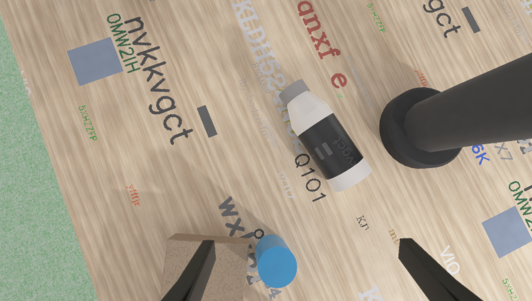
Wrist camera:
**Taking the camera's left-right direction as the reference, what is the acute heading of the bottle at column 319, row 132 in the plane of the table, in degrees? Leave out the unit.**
57

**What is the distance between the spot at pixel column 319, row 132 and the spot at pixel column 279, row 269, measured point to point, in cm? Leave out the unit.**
12.6

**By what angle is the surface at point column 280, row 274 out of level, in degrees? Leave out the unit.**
0

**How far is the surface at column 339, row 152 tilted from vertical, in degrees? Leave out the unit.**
81

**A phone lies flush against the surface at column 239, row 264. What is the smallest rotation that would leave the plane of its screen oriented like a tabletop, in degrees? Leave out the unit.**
0

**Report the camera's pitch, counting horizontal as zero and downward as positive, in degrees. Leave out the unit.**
81

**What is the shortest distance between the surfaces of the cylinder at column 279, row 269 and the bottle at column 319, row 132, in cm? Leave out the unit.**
7.1

